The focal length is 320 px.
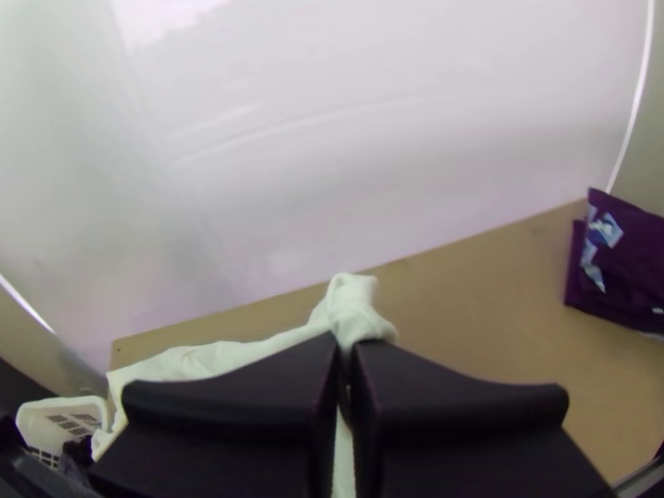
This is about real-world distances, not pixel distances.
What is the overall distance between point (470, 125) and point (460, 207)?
195 millimetres

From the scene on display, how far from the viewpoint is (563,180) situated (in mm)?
675

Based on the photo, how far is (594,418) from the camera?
301mm

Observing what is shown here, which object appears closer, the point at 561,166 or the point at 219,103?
the point at 219,103

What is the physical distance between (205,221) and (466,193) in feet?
1.761

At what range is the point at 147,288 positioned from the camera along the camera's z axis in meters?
0.628

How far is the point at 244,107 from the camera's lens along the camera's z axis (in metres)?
0.436

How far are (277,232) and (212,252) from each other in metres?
0.138

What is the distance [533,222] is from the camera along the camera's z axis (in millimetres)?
595

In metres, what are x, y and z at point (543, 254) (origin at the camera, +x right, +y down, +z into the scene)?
(0.419, 0.008, 0.532)

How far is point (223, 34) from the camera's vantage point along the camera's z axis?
0.352m

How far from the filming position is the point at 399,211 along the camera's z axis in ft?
2.097

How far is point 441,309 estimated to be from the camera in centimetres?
49.7

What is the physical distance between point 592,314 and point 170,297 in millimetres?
857

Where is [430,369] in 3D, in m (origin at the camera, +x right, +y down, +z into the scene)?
(0.021, 0.026, 0.062)

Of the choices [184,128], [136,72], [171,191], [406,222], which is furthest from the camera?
[406,222]

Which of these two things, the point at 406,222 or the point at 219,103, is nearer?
the point at 219,103

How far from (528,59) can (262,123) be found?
0.511m

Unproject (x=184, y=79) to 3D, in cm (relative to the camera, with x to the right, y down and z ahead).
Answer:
(-21.6, -24.7, 38.2)

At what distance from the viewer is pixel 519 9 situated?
0.371m

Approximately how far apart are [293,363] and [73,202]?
0.621m

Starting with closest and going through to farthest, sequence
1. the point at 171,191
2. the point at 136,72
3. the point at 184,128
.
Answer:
the point at 136,72
the point at 184,128
the point at 171,191

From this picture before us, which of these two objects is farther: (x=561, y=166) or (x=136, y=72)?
(x=561, y=166)
